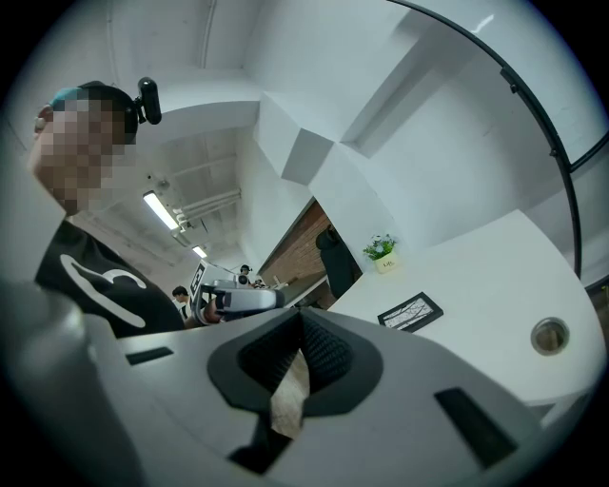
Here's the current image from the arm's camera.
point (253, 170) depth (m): 1.82
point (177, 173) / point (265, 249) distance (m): 2.08
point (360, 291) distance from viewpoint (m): 0.62
